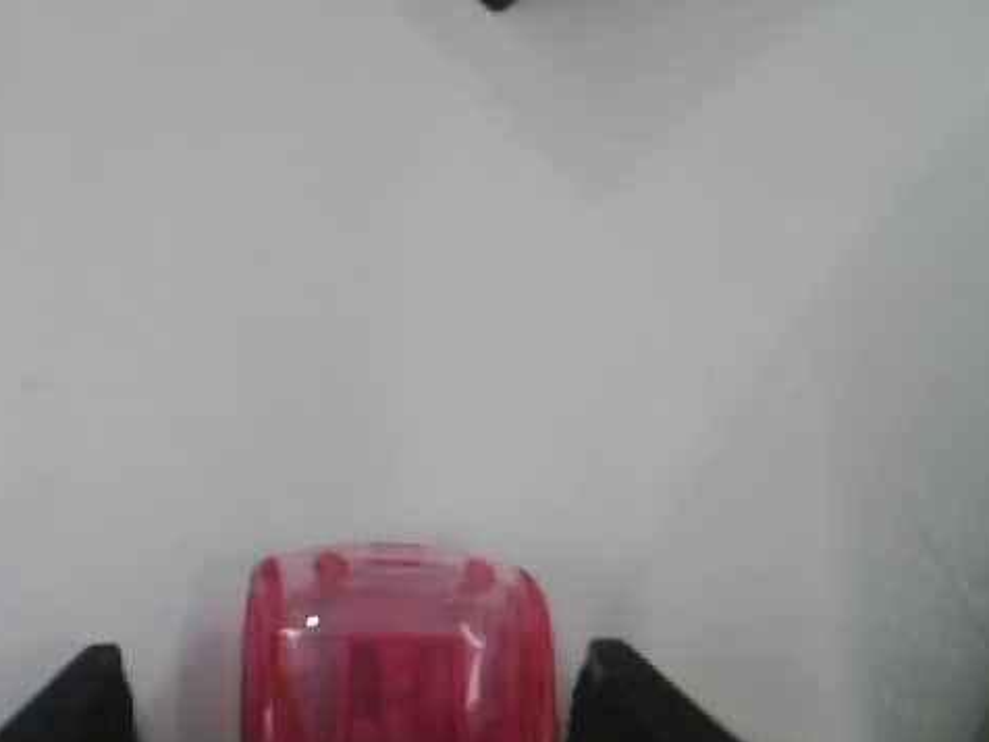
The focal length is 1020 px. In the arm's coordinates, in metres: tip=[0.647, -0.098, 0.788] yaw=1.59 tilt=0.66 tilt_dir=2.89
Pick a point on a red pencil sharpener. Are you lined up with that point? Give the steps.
Red pencil sharpener: pixel (395, 728)
Going straight down, the gripper lands at: (347, 673)
Offset right in the image ≈ 0.005 m
Offset up in the image ≈ -0.006 m
Image right, in the arm's axes = (cos(yaw), sin(yaw)) = (cos(1.59), sin(1.59)) = (-0.019, 1.000)
Image up, in the arm's axes = (-sin(yaw), cos(yaw)) = (-1.000, -0.019)
Move = offset right × image right + offset up × image up = 0.005 × (-0.019, 1.000) + (-0.006) × (-1.000, -0.019) = (0.006, 0.005) m
Target = tip + move = (0.647, -0.098) + (0.006, 0.005) = (0.653, -0.093) m
Length of the move = √(0.006² + 0.005²) = 0.008 m
Lined up (within 0.02 m)? 0.008 < 0.02, so yes
